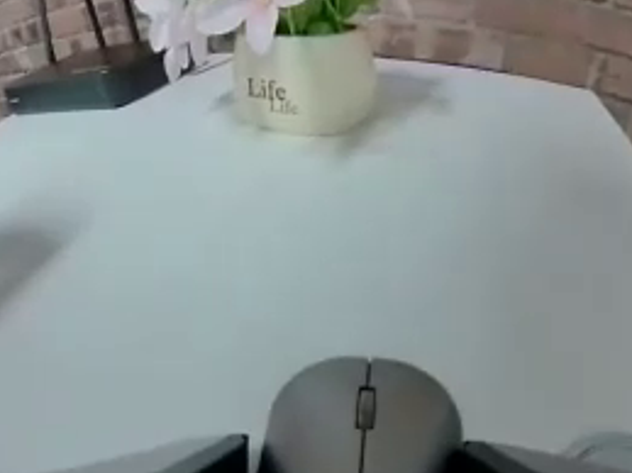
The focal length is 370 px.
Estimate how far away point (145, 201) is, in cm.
22.7
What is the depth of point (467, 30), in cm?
43.6
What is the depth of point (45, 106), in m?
0.380
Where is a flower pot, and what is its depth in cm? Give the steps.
Pixel: (313, 84)
Edge pixels: (302, 37), (306, 132)
Apparent size = sqrt((306 - 302)^2 + (132 - 37)^2) = 95 px
True size ≈ 7.2 cm
Depth = focal length * true size / apparent size = 370 * 7.2 / 95 = 28.0 cm
